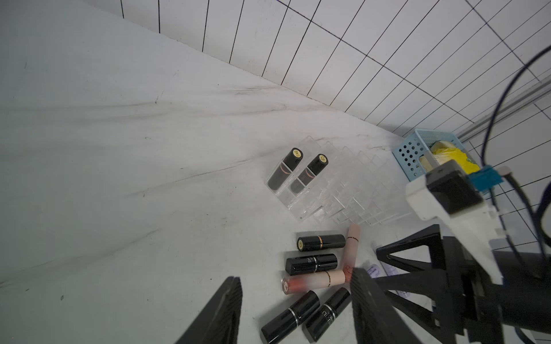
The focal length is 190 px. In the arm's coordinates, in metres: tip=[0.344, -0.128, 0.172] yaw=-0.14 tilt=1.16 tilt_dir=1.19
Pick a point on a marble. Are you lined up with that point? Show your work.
Marble: at (146, 138)
Where the gripper would land, going straight down: (216, 303)
Offset right in the picture ≈ -0.126 m
Offset up in the picture ≈ 0.169 m
Picture right, in the arm's axes = (cos(yaw), sin(yaw)) = (cos(-0.14), sin(-0.14)) = (0.990, -0.140)
Picture up, in the arm's axes = (-sin(yaw), cos(yaw)) = (0.140, 0.990)
Move = offset right · picture right + offset up · picture up = -0.126 · (0.990, -0.140) + 0.169 · (0.140, 0.990) = (-0.101, 0.185) m
Goal = tip + move = (0.344, -0.128) + (-0.101, 0.185) = (0.243, 0.057) m
Distance to move = √((-0.101)² + 0.185²) = 0.211 m
Lined up (within 0.02 m)? 0.211 ≥ 0.02, so no
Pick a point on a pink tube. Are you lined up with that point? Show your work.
Pink tube: at (353, 238)
Where the gripper would land, going straight down: (216, 303)
Offset right in the picture ≈ 0.195 m
Offset up in the picture ≈ 0.090 m
Picture right, in the arm's axes = (cos(yaw), sin(yaw)) = (cos(-0.14), sin(-0.14)) = (0.990, -0.140)
Picture up, in the arm's axes = (-sin(yaw), cos(yaw)) = (0.140, 0.990)
Move = offset right · picture right + offset up · picture up = 0.195 · (0.990, -0.140) + 0.090 · (0.140, 0.990) = (0.206, 0.062) m
Goal = tip + move = (0.344, -0.128) + (0.206, 0.062) = (0.550, -0.066) m
Distance to move = √(0.206² + 0.062²) = 0.215 m
Lined up (within 0.02 m)? 0.215 ≥ 0.02, so no
